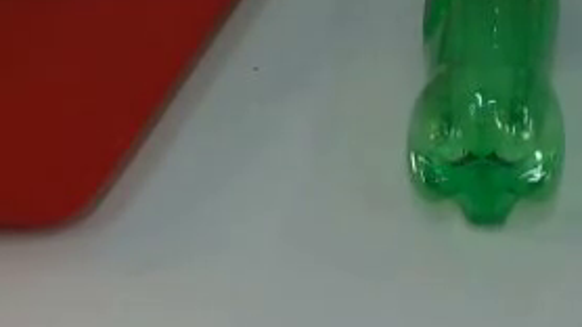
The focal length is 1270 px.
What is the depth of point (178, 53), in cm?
57.6
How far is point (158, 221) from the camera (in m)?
0.516
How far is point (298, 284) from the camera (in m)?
0.491
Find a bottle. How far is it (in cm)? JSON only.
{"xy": [484, 135], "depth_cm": 47.4}
